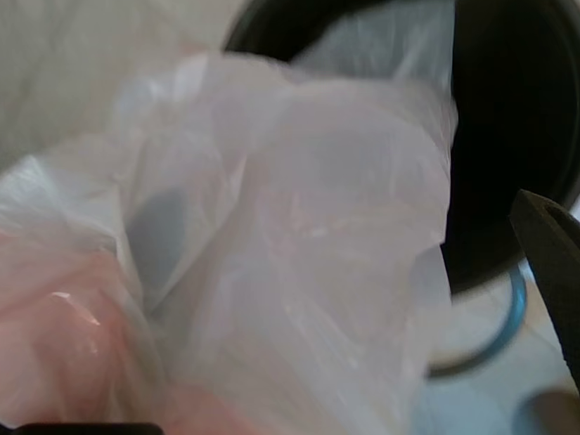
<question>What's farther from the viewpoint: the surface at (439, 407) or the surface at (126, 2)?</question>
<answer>the surface at (439, 407)</answer>
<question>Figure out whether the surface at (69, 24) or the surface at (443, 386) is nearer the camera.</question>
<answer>The surface at (69, 24) is nearer the lens.</answer>
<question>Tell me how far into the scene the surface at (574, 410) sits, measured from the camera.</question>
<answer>I'd say 618 millimeters.</answer>
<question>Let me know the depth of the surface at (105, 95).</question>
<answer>The surface at (105, 95) sits about 567 millimeters away.</answer>
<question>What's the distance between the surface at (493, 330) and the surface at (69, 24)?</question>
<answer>~682 millimeters</answer>
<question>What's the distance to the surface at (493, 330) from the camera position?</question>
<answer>637 millimeters or so.</answer>
